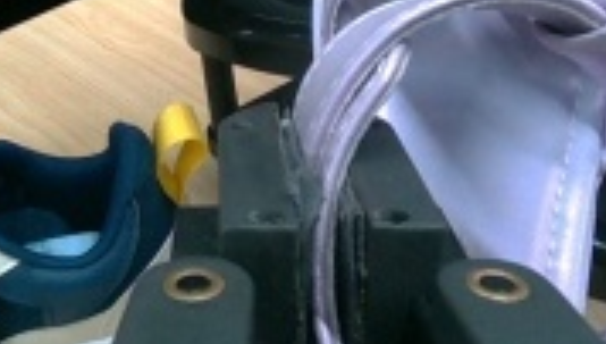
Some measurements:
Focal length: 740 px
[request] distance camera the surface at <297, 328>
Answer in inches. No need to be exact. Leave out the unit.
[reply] 3
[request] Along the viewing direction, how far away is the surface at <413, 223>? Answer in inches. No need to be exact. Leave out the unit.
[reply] 3
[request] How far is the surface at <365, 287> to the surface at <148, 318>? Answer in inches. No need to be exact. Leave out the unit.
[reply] 1
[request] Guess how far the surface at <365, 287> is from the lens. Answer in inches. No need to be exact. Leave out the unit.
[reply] 3
